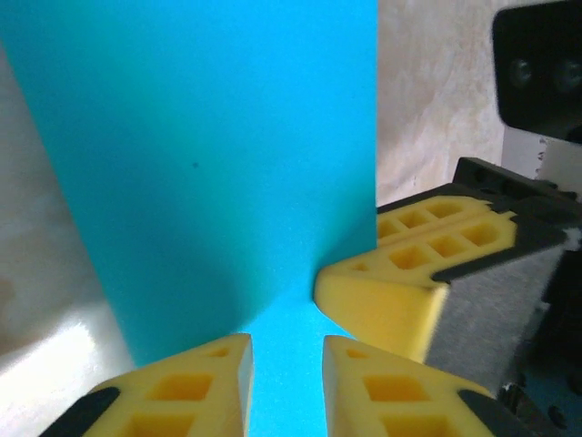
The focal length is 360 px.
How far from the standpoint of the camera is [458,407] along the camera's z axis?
5.9 centimetres

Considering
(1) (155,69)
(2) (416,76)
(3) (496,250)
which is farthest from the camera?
(2) (416,76)

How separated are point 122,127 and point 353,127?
59 mm

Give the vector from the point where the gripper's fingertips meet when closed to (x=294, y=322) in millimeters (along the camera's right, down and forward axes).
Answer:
(2, -2, 20)

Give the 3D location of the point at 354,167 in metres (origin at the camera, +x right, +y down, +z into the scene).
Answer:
(0.020, -0.016, 0.105)

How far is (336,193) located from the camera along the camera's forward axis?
0.106m

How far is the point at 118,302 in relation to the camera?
0.333 ft

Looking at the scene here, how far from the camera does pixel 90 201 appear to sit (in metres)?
0.087

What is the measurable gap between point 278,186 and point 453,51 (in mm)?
274

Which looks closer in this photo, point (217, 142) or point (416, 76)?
point (217, 142)

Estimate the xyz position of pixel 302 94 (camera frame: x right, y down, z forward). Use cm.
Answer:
(0.4, -3.2, 9.0)

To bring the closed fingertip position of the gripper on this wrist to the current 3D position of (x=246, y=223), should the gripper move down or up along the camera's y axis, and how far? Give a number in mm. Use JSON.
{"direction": "up", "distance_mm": 34}

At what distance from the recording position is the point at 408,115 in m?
0.245

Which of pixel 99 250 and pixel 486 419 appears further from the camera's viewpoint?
pixel 99 250

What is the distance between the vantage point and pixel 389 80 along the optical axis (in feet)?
0.712

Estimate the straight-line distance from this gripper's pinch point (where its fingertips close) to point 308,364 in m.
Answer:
0.031

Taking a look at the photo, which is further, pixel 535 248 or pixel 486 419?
pixel 535 248

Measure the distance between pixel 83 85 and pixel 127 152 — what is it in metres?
0.016

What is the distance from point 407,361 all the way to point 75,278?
0.289 ft

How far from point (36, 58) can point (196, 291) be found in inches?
2.57

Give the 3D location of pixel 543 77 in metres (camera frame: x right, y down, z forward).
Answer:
(0.084, -0.047, 0.116)

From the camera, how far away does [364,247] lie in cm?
11.6

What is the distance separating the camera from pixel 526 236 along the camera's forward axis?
10.3 centimetres

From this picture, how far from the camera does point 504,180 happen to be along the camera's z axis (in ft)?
0.460

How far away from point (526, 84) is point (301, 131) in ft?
0.284

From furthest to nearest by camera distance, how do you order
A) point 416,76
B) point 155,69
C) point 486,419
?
point 416,76
point 155,69
point 486,419

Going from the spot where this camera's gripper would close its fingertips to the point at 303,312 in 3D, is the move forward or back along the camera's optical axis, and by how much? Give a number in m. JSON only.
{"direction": "forward", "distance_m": 0.021}
